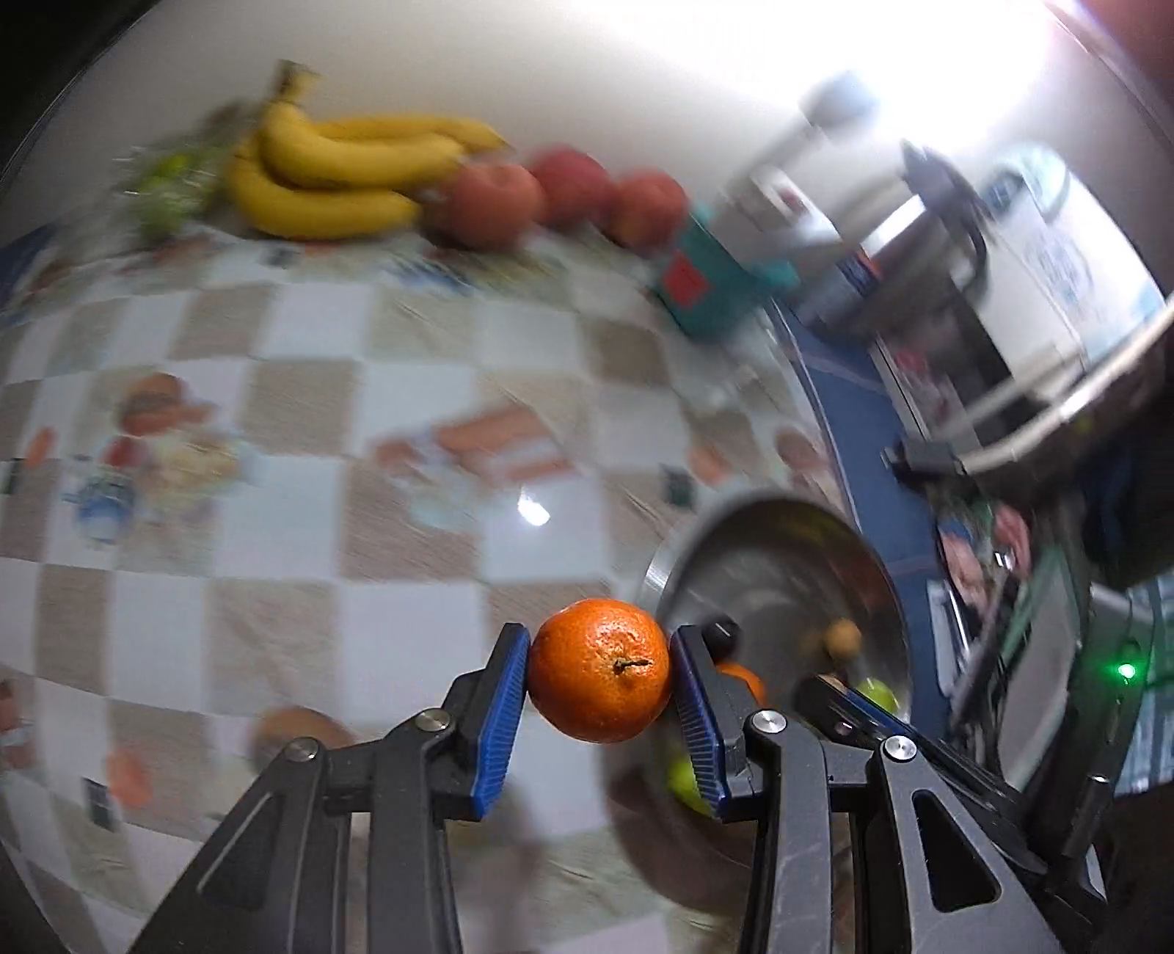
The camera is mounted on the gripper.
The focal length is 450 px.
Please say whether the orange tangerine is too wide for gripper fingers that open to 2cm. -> Yes.
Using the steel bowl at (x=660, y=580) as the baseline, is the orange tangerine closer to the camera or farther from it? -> closer
